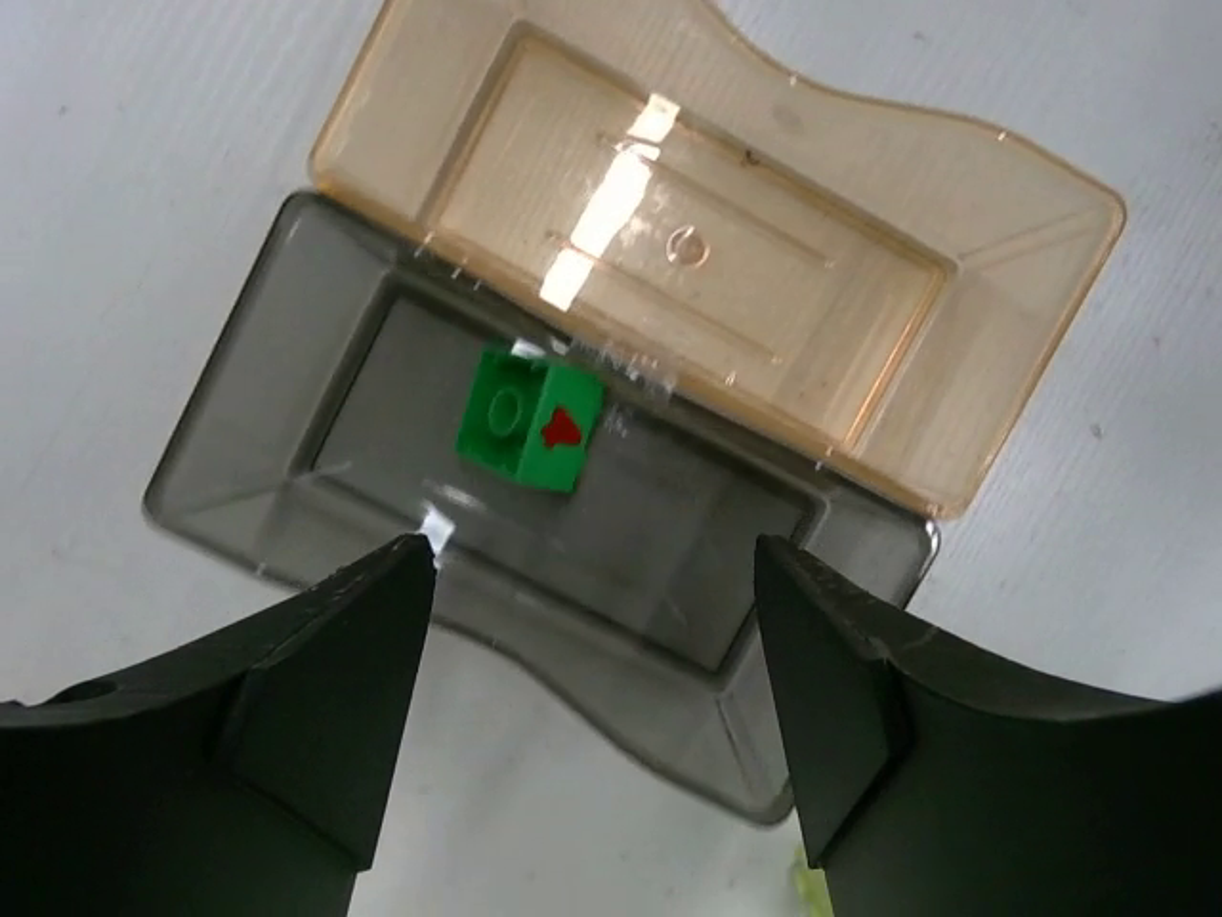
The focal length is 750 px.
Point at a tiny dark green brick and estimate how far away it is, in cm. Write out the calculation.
Location: (520, 392)
Endpoints: (469, 402), (588, 437)
Apparent size = sqrt((588 - 469)^2 + (437 - 402)^2) = 124 px
Real size ≈ 3.5 cm
Distance from the camera = focal length * real size / apparent size = 750 * 3.5 / 124 = 21.2 cm
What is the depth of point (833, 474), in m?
0.16
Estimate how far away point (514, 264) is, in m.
0.22
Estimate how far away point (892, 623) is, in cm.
9.6
